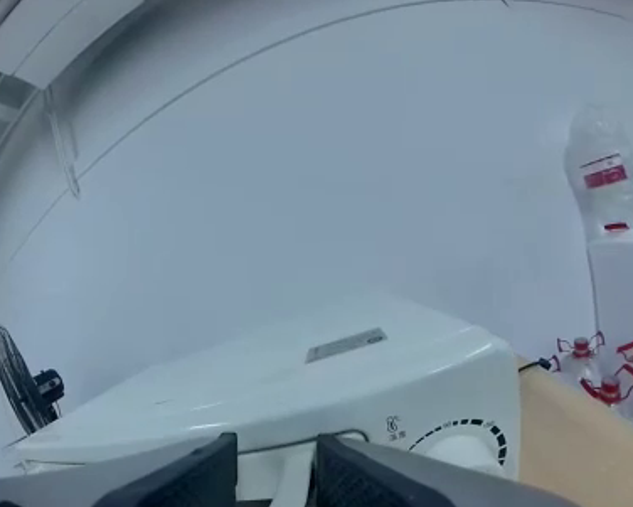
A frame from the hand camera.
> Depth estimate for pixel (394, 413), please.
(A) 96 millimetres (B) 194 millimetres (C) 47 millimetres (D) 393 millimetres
(A) 96 millimetres
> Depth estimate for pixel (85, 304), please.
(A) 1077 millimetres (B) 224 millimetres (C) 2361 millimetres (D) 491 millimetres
(A) 1077 millimetres
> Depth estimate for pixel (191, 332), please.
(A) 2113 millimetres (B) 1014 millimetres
(B) 1014 millimetres
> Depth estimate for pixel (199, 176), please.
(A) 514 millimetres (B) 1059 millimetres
(B) 1059 millimetres
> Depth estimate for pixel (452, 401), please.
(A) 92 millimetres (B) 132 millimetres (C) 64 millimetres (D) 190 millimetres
(A) 92 millimetres
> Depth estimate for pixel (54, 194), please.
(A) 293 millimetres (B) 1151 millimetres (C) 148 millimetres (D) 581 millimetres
(B) 1151 millimetres
